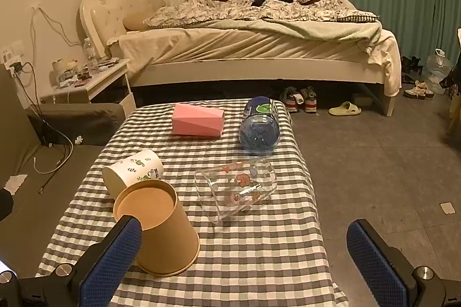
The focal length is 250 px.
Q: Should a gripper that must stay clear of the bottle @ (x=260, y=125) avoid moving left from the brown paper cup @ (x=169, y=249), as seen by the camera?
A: No
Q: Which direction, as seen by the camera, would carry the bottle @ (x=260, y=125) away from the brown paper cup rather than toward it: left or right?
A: Right
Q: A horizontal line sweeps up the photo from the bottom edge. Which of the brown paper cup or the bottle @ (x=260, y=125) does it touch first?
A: The brown paper cup
